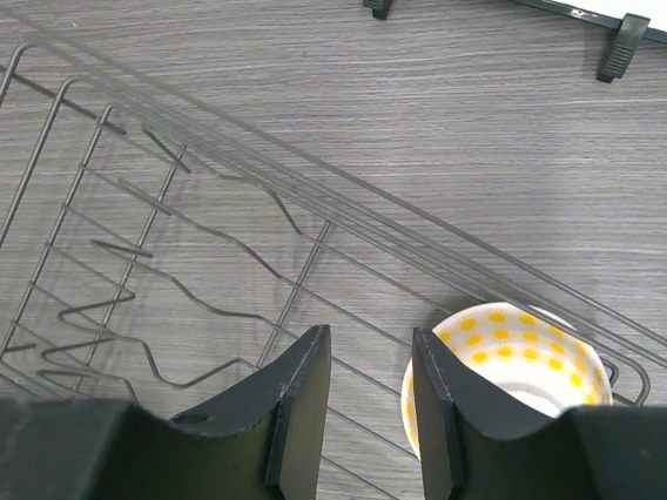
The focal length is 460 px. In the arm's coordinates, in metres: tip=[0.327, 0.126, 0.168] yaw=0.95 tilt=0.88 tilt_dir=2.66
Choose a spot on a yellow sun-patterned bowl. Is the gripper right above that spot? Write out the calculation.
Yellow sun-patterned bowl: at (546, 369)
Spot straight below the gripper: (411, 307)
Error right in the image ≈ 0.079 m
Error up in the image ≈ -0.032 m
Image right, in the arm's axes = (cos(yaw), sin(yaw)) = (cos(0.95), sin(0.95)) = (0.582, 0.813)
Image up, in the arm's axes = (-sin(yaw), cos(yaw)) = (-0.813, 0.582)
Move = error right × image right + error up × image up = 0.079 × (0.582, 0.813) + (-0.032) × (-0.813, 0.582) = (0.072, 0.046) m
Target = tip + move = (0.327, 0.126) + (0.072, 0.046) = (0.399, 0.172) m
Length of the move = √(0.072² + 0.046²) = 0.085 m
Lined up (within 0.02 m)? 0.085 ≥ 0.02, so no
